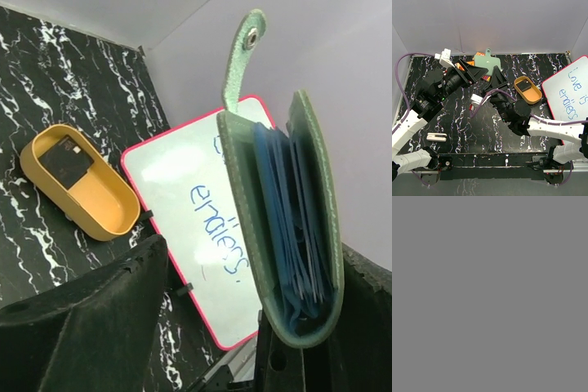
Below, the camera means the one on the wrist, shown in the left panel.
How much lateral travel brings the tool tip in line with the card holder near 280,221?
12 mm right
